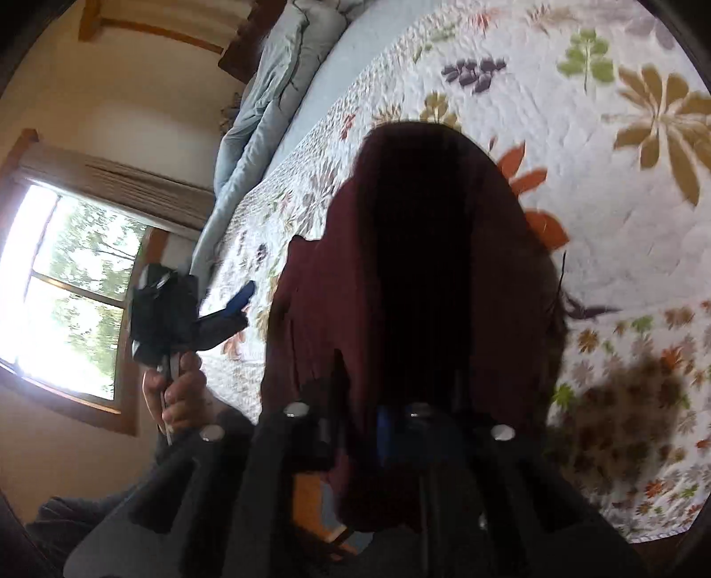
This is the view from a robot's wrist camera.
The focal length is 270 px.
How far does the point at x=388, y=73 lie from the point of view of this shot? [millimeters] 336
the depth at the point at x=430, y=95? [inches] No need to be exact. 9
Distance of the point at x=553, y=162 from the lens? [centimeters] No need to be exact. 12
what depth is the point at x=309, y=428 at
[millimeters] 78
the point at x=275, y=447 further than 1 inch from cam yes
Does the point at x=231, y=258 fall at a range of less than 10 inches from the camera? no
